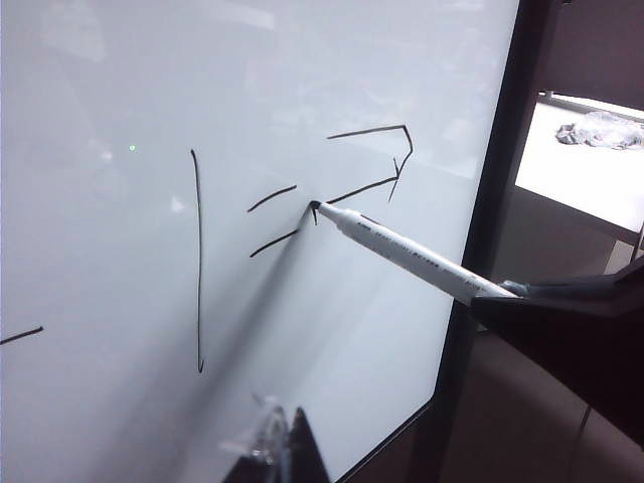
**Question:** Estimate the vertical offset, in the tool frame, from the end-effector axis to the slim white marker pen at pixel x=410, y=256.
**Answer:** For the arm to point straight at the slim white marker pen at pixel x=410, y=256, its up/down shift in the end effector's frame is 0.038 m down.

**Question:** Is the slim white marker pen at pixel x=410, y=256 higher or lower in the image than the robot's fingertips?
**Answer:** In the image, the slim white marker pen at pixel x=410, y=256 appears higher than the robot's fingertips.

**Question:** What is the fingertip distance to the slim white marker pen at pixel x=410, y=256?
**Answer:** The slim white marker pen at pixel x=410, y=256 is 0.148 m away.

